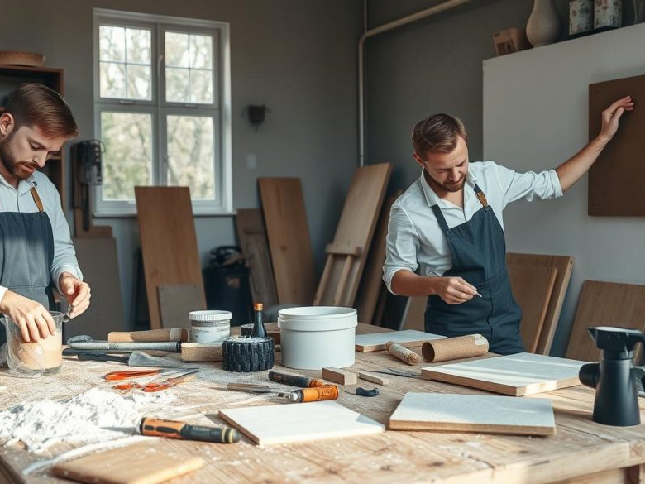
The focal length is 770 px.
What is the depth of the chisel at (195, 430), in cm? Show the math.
Edges: (138, 425), (240, 437)
Physical size across the view ≈ 20.4 cm
Size in pixels = √((240 - 138)² + (437 - 425)²) = 103 px
Depth = focal length · physical size / size in pixels = 770 · 20.4 / 103 = 152.5 cm
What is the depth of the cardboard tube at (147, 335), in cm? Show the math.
Edges: (107, 335), (188, 334)
Physical size across the view ≈ 26.9 cm
Size in pixels = √((188 - 107)² + (335 - 334)²) = 81 px
Depth = focal length · physical size / size in pixels = 770 · 26.9 / 81 = 255.7 cm
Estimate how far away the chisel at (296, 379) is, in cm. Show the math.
Edges: (267, 375), (323, 385)
Physical size across the view ≈ 14.5 cm
Size in pixels = √((323 - 267)² + (385 - 375)²) = 57 px
Depth = focal length · physical size / size in pixels = 770 · 14.5 / 57 = 195.9 cm
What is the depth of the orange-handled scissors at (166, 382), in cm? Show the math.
Edges: (141, 389), (196, 373)
Physical size across the view ≈ 14.9 cm
Size in pixels = √((196 - 141)² + (389 - 373)²) = 57 px
Depth = focal length · physical size / size in pixels = 770 · 14.9 / 57 = 201.3 cm
